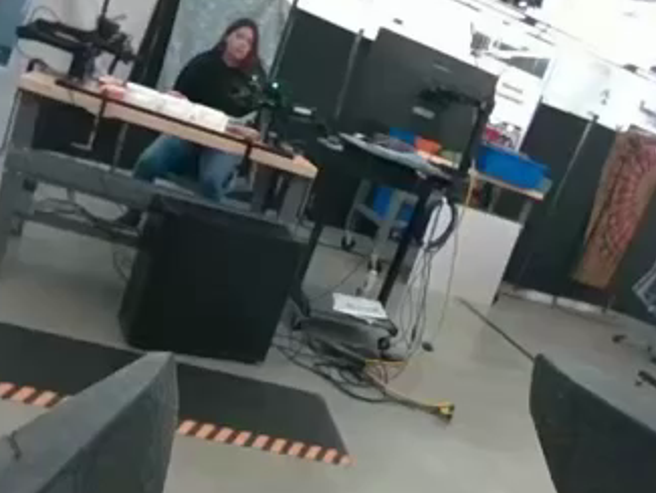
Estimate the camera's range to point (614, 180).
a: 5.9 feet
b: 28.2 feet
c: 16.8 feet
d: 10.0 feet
c
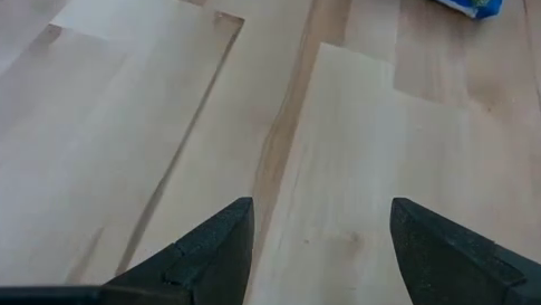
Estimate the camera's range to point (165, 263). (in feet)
0.2 feet
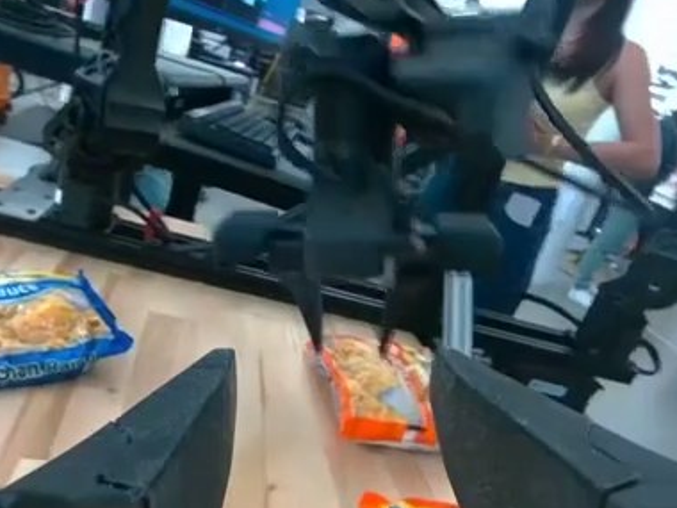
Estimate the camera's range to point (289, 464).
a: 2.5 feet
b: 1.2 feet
b
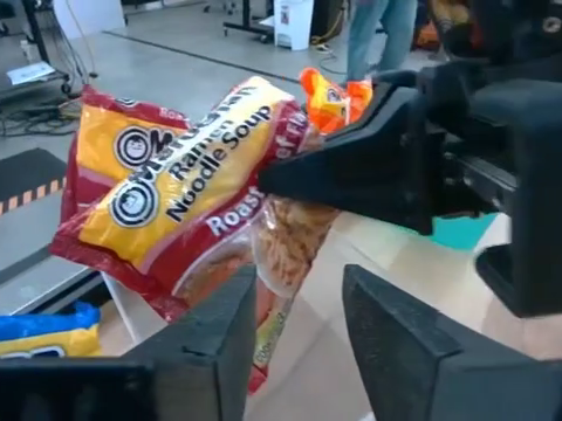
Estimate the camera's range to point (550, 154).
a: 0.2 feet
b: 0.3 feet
b
